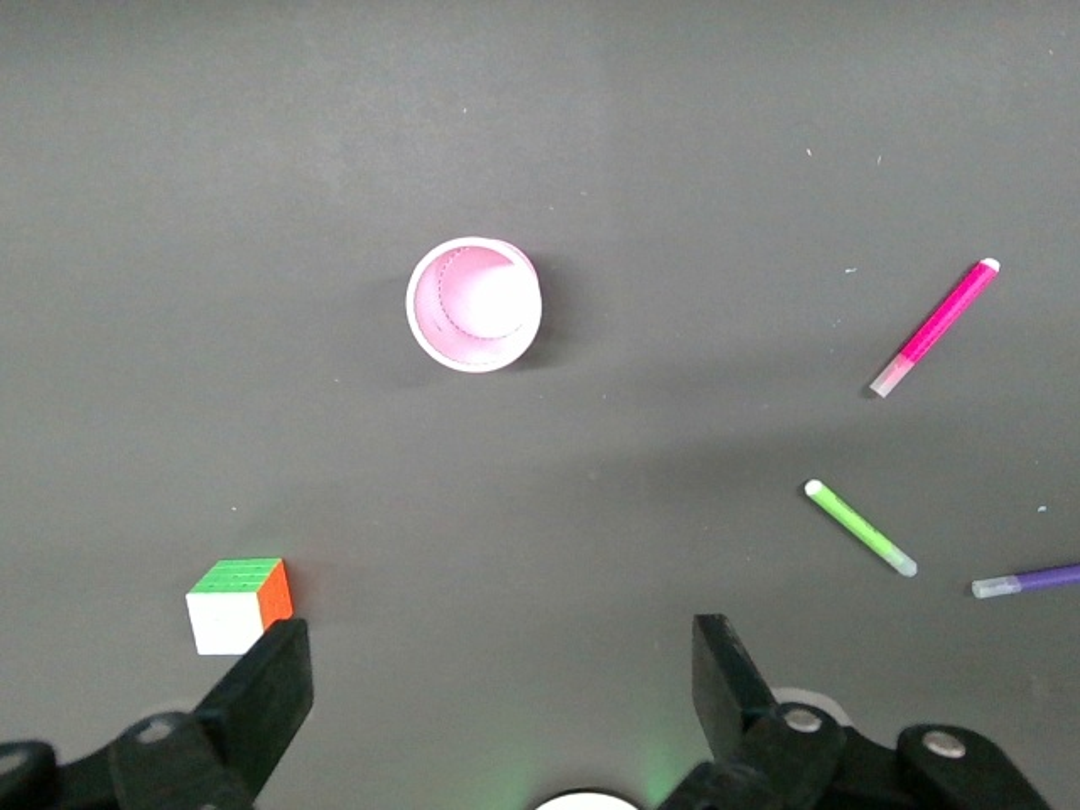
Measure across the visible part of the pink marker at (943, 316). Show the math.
True size: about 13.4 cm
Opposite edges: (876, 391), (995, 260)
Size in pixels = sqrt((995 - 876)^2 + (391 - 260)^2) = 177 px
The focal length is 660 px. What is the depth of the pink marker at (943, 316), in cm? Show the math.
Distance from the camera = focal length * true size / size in pixels = 660 * 13.4 / 177 = 50.0 cm
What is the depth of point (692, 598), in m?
0.603
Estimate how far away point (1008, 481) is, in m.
0.567
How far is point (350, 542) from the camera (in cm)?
59.4
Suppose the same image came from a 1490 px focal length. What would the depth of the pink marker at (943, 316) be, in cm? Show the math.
Distance from the camera = focal length * true size / size in pixels = 1490 * 13.4 / 177 = 112.8 cm
